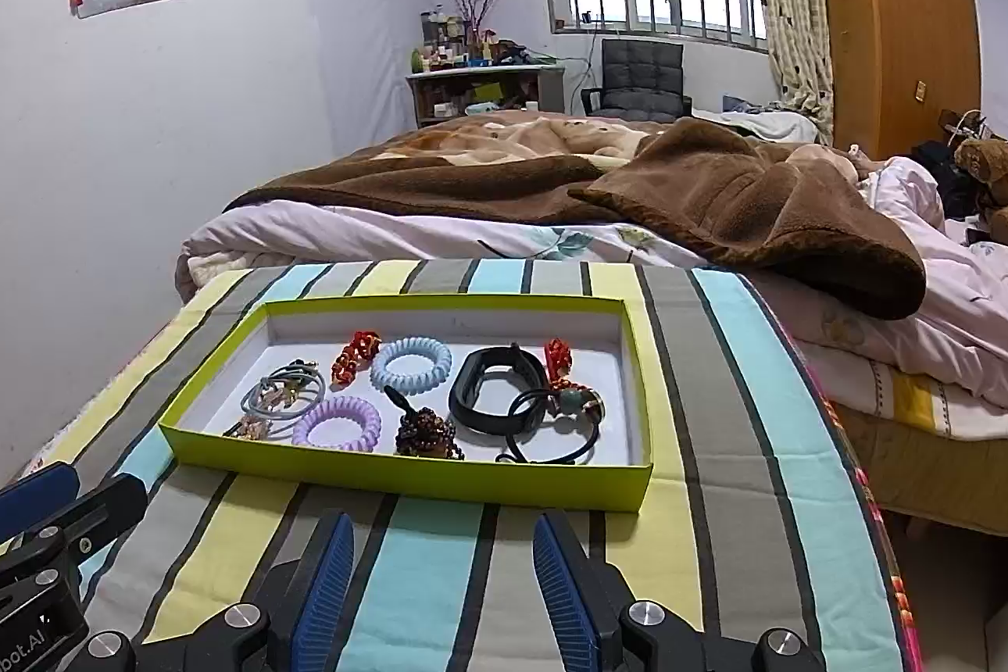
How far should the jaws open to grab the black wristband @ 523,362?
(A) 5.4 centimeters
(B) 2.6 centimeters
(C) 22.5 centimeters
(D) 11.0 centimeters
(A) 5.4 centimeters
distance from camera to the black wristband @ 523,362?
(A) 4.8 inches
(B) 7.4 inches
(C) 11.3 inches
(C) 11.3 inches
